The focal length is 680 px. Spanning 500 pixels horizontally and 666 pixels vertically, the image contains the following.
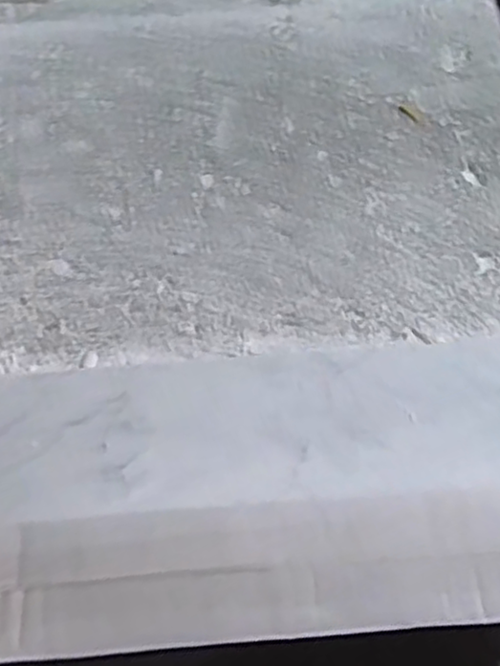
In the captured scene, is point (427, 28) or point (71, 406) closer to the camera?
point (71, 406)

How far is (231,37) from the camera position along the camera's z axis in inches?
30.79

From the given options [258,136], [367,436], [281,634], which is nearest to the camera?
[281,634]

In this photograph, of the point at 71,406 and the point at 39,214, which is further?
the point at 39,214

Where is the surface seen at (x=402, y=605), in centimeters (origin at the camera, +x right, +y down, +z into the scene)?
(9.0, 15.7, 41.0)

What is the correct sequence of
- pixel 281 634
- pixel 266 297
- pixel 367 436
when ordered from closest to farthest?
pixel 281 634 < pixel 367 436 < pixel 266 297

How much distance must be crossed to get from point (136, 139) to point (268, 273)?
21.9 cm

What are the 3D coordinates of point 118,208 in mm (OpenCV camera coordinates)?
(-137, -130, 707)

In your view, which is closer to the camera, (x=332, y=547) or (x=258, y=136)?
(x=332, y=547)

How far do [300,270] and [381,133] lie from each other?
19.5cm

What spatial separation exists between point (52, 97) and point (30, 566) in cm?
53.4

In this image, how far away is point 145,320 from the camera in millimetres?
662

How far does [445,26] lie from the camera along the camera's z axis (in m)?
0.786

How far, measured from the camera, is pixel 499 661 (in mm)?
543

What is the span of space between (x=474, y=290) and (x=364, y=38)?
0.348 metres

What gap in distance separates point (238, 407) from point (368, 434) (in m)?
0.118

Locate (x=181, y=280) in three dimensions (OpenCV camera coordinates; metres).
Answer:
(-0.067, -0.053, 0.674)

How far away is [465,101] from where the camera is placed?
745mm

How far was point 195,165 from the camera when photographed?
2.374 ft

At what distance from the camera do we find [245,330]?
25.73 inches

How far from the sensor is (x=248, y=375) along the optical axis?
0.635 metres

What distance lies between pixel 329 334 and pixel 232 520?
10.07 inches

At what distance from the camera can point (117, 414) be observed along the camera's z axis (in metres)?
0.626
